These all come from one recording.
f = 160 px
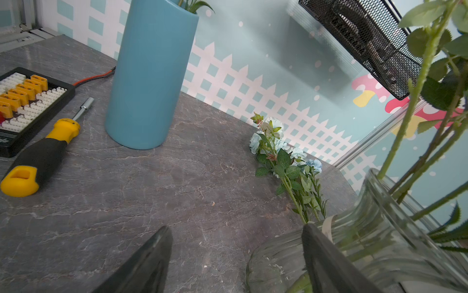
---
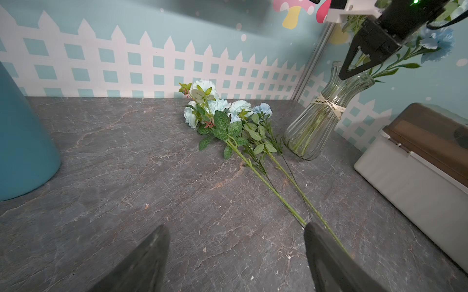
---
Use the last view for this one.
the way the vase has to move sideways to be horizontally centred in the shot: left.
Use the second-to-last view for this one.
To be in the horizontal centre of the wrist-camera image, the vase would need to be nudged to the right.
